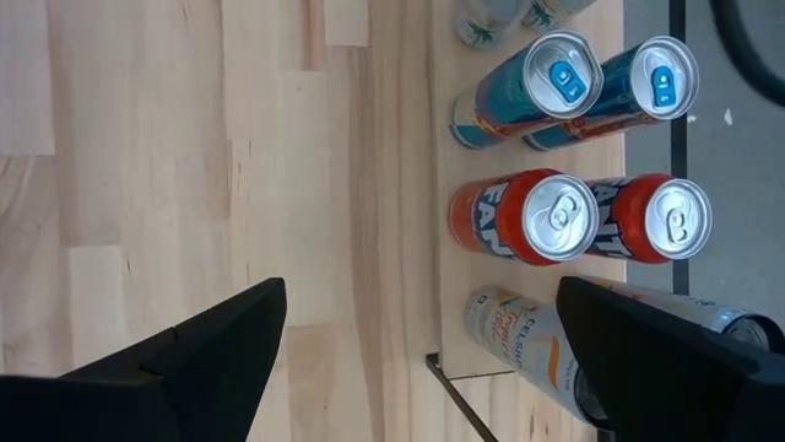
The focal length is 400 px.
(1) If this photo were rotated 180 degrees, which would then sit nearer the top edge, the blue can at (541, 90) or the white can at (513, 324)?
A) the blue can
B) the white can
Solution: B)
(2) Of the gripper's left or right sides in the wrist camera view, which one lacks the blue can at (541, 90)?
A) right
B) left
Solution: B)
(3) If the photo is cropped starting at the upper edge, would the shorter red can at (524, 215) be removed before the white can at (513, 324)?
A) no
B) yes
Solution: B)
